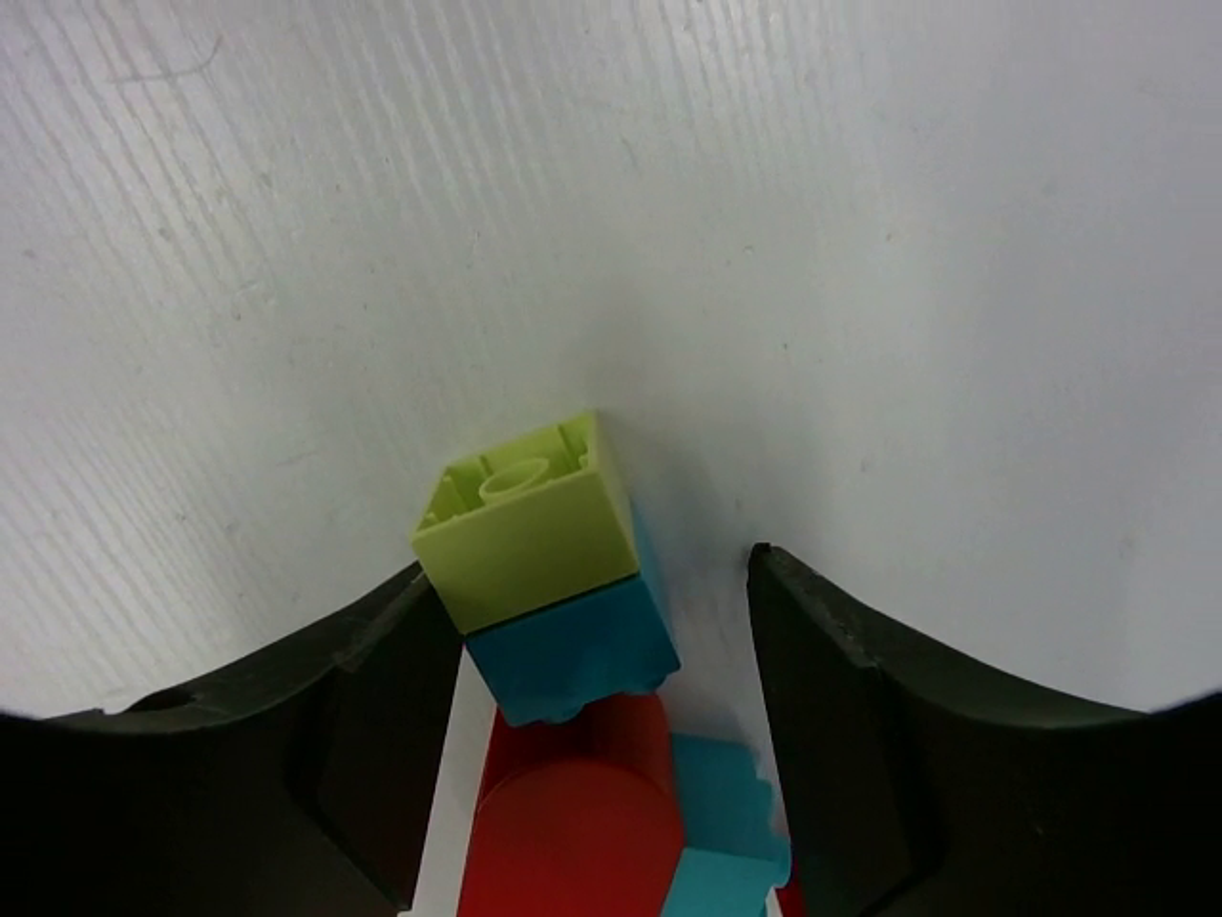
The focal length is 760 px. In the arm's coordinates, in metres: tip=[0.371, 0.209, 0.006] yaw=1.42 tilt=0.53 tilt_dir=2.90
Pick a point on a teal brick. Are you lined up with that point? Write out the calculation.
Teal brick: pixel (571, 650)
Where the gripper would land: (604, 560)
Offset right in the picture ≈ -0.007 m
Offset up in the picture ≈ -0.002 m
Picture right, in the arm's axes = (cos(yaw), sin(yaw)) = (cos(1.42), sin(1.42)) = (0.150, 0.989)
Picture up, in the arm's axes = (-sin(yaw), cos(yaw)) = (-0.989, 0.150)
Move = offset right × picture right + offset up × picture up = -0.007 × (0.150, 0.989) + (-0.002) × (-0.989, 0.150) = (0.001, -0.007) m
Target = tip + move = (0.371, 0.209) + (0.001, -0.007) = (0.372, 0.202) m
Length of the move = √(0.001² + (-0.007)²) = 0.007 m
Lined up (within 0.02 m)? 0.007 < 0.02, so yes
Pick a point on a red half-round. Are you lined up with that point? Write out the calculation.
Red half-round: pixel (571, 824)
Where the gripper would land: (604, 560)
Offset right in the picture ≈ -0.008 m
Offset up in the picture ≈ -0.041 m
Picture right, in the arm's axes = (cos(yaw), sin(yaw)) = (cos(1.42), sin(1.42)) = (0.150, 0.989)
Picture up, in the arm's axes = (-sin(yaw), cos(yaw)) = (-0.989, 0.150)
Move = offset right × picture right + offset up × picture up = -0.008 × (0.150, 0.989) + (-0.041) × (-0.989, 0.150) = (0.039, -0.014) m
Target = tip + move = (0.371, 0.209) + (0.039, -0.014) = (0.410, 0.195) m
Length of the move = √(0.039² + (-0.014)²) = 0.041 m
Lined up (within 0.02 m)? 0.041 ≥ 0.02, so no
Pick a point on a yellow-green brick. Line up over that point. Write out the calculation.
Yellow-green brick: pixel (526, 526)
Where the gripper would land: (604, 560)
Offset right in the picture ≈ -0.013 m
Offset up in the picture ≈ 0.020 m
Picture right, in the arm's axes = (cos(yaw), sin(yaw)) = (cos(1.42), sin(1.42)) = (0.150, 0.989)
Picture up, in the arm's axes = (-sin(yaw), cos(yaw)) = (-0.989, 0.150)
Move = offset right × picture right + offset up × picture up = -0.013 × (0.150, 0.989) + 0.020 × (-0.989, 0.150) = (-0.022, -0.010) m
Target = tip + move = (0.371, 0.209) + (-0.022, -0.010) = (0.349, 0.199) m
Length of the move = √((-0.022)² + (-0.010)²) = 0.024 m
Already lined up (within 0.02 m)? 0.024 ≥ 0.02, so no
